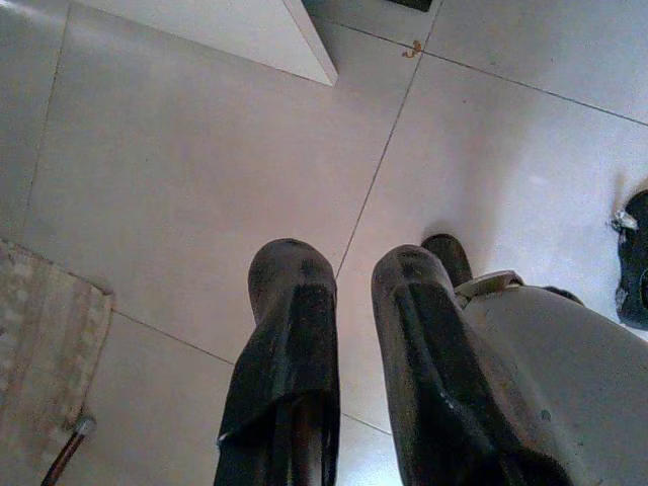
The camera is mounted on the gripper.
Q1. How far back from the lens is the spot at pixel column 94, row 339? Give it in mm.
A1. 767 millimeters

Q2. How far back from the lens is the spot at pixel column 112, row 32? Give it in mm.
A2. 679 millimeters

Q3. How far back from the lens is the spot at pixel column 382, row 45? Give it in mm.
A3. 590 millimeters

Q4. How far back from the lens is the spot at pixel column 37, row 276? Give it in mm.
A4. 774 millimeters

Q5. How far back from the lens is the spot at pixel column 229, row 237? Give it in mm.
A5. 682 millimeters

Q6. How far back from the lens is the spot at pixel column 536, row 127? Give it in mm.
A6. 571 millimeters

